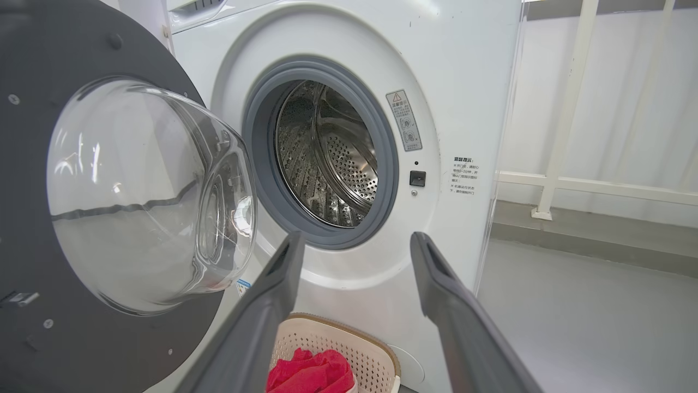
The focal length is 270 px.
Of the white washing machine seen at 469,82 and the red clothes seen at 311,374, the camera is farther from the red clothes.
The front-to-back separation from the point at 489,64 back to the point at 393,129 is 0.094 metres.
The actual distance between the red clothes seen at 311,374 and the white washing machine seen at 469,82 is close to 0.499 metres.
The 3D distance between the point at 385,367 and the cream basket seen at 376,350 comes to 0.031 metres.
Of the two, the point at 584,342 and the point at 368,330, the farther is the point at 584,342.
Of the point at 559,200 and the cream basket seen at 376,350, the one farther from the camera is the point at 559,200.
